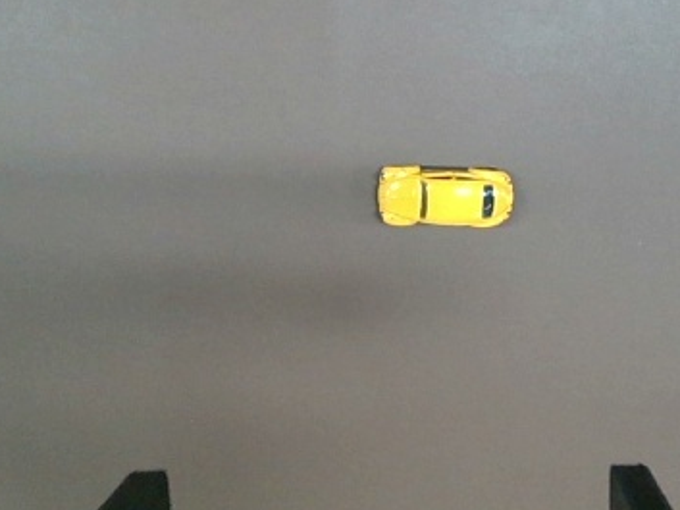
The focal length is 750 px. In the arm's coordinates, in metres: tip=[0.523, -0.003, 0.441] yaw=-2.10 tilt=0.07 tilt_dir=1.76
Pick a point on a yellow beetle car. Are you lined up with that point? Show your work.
Yellow beetle car: at (444, 195)
Spot straight below the gripper: (450, 198)
Error right in the image ≈ -0.006 m
Error up in the image ≈ 0.002 m
Image right, in the arm's axes = (cos(yaw), sin(yaw)) = (cos(-2.10), sin(-2.10)) = (-0.505, -0.863)
Image up, in the arm's axes = (-sin(yaw), cos(yaw)) = (0.863, -0.505)
Move = error right × image right + error up × image up = -0.006 × (-0.505, -0.863) + 0.002 × (0.863, -0.505) = (0.005, 0.004) m
Goal = tip + move = (0.523, -0.003) + (0.005, 0.004) = (0.528, 0.001) m
Length of the move = √(0.005² + 0.004²) = 0.006 m
Lined up (within 0.02 m)? 0.006 < 0.02, so yes
